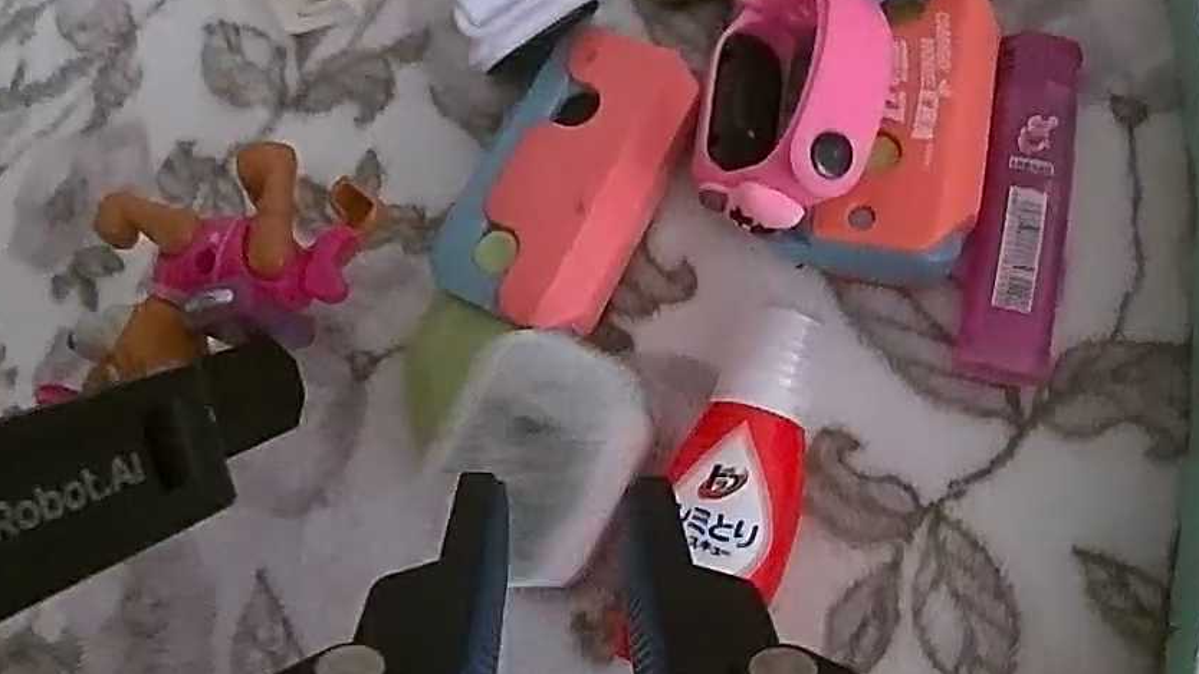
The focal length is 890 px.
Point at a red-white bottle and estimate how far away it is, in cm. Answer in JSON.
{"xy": [733, 470], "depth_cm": 15.2}
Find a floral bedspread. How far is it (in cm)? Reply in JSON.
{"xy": [46, 29], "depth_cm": 32.4}
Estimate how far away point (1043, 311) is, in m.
0.151
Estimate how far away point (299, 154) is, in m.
0.240
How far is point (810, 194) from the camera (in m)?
0.154
